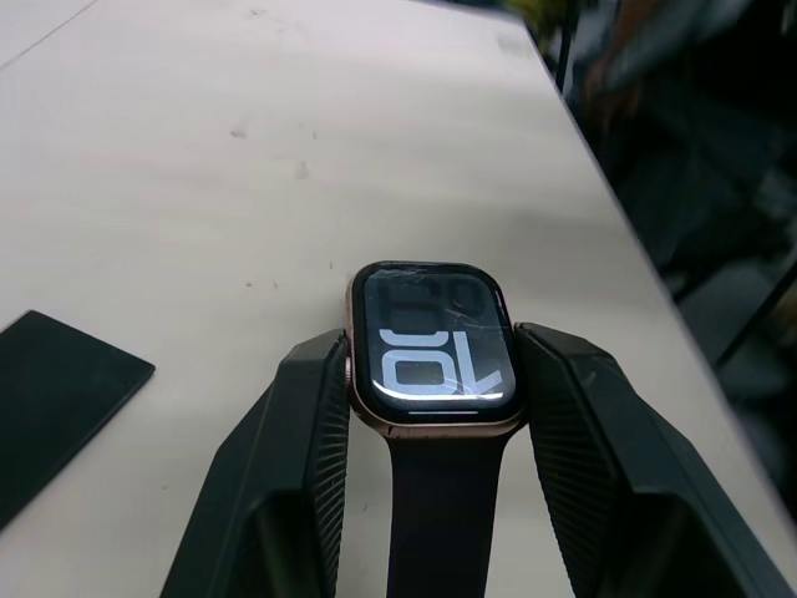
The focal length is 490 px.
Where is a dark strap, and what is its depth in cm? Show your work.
Position in the image: (442, 522)
Opposite edges: (392, 514), (494, 513)
Apparent size = √((494 − 392)² + (514 − 513)²) = 102 px
Real size ≈ 1.8 cm
Distance from the camera = focal length × real size ÷ apparent size = 490 × 1.8 ÷ 102 = 8.6 cm
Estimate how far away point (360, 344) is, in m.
0.09
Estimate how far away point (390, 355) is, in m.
0.09
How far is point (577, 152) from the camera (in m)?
0.38
